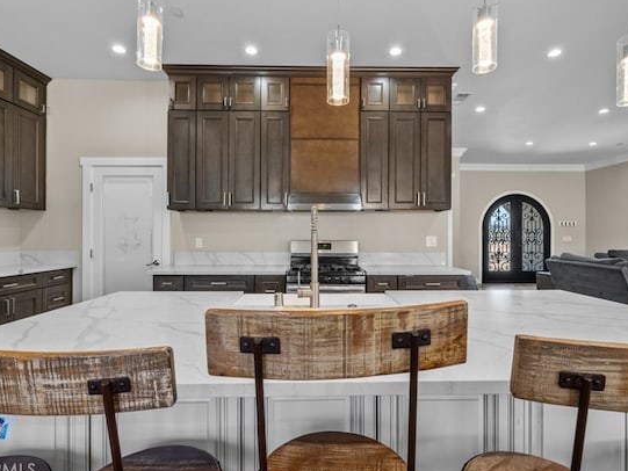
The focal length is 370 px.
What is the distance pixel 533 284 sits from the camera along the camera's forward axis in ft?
27.2

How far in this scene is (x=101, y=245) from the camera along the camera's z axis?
402cm

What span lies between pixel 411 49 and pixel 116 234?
3.49m

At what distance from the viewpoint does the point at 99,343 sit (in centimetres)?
115

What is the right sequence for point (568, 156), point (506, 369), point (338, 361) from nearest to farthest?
point (338, 361)
point (506, 369)
point (568, 156)

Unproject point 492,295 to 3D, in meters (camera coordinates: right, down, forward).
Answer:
(0.98, 0.32, 1.97)

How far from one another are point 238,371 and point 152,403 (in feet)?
0.53

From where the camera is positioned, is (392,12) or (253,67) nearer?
(392,12)

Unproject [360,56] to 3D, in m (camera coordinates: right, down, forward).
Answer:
(0.44, -1.67, 3.40)

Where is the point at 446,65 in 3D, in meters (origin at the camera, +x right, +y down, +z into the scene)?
(1.30, -1.67, 3.55)

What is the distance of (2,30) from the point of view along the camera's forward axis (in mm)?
3133

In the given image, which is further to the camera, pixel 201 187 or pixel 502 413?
pixel 201 187

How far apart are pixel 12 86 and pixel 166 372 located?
429cm

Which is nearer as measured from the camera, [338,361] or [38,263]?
[338,361]

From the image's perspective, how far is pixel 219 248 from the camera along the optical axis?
4.08 m

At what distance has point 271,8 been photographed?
8.87 ft

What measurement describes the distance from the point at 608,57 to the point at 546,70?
50 cm

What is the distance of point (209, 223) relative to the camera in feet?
13.4

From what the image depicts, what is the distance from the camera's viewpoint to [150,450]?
42.0 inches

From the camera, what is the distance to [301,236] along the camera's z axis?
4052 millimetres

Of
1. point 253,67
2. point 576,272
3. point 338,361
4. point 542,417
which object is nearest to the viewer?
point 338,361

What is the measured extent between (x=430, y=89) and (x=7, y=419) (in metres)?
3.87

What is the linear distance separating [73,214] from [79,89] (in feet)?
4.35
